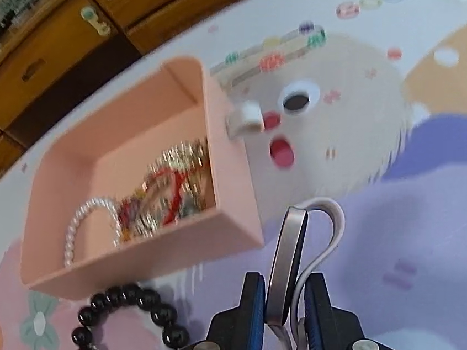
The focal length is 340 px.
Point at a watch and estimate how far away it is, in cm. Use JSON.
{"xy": [286, 258], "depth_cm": 11.4}
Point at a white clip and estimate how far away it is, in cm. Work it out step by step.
Pixel: (247, 115)
Endpoints: (226, 123), (262, 114)
Apparent size = √((262 - 226)² + (123 - 114)²) = 37 px
Actual size ≈ 2.1 cm
Depth = focal length × actual size / apparent size = 340 × 2.1 / 37 = 19.3 cm
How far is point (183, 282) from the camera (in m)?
0.194
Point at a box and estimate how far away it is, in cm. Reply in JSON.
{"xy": [135, 176], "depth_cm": 24.6}
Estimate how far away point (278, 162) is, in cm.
20.7
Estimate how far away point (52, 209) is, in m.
0.236
